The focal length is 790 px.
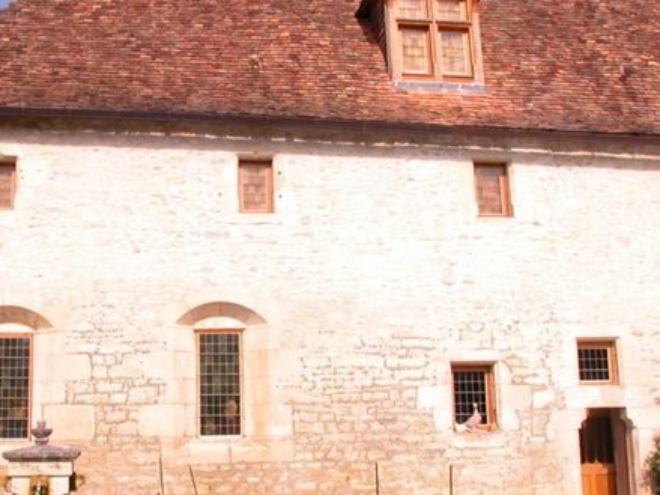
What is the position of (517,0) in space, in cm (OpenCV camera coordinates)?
(356, -477, 1646)

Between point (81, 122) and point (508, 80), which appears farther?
point (508, 80)

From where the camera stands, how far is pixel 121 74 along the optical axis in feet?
41.0

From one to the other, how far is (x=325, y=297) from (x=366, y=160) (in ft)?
7.69

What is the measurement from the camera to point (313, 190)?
12.7 metres

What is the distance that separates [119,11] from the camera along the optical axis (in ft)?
45.3

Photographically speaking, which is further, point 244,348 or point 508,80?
point 508,80

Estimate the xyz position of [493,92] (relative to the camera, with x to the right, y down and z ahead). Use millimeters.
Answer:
(2705, -2603, 14182)

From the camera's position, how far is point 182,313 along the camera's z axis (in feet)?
38.6

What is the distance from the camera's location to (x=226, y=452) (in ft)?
37.9

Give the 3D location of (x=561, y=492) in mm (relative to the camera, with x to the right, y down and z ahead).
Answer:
(3591, 3880, 12897)

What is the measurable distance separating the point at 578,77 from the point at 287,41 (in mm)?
5167

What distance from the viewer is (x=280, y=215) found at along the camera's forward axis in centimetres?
1247

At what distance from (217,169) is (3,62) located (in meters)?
3.87

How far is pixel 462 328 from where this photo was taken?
508 inches

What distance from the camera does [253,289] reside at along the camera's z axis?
39.7ft

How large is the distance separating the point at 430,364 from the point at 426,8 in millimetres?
6203

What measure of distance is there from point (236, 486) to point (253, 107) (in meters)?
5.80

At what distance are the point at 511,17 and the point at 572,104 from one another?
262 cm

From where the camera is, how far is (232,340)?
39.8 ft
